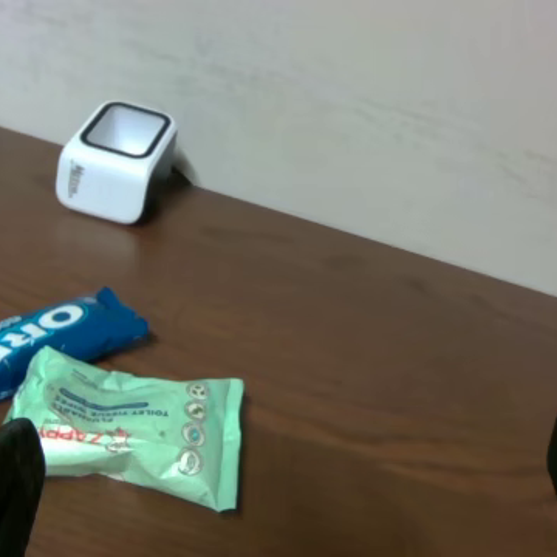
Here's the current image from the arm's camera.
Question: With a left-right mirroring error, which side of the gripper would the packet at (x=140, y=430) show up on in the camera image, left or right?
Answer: Right.

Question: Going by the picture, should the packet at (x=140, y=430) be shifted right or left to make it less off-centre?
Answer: Right.

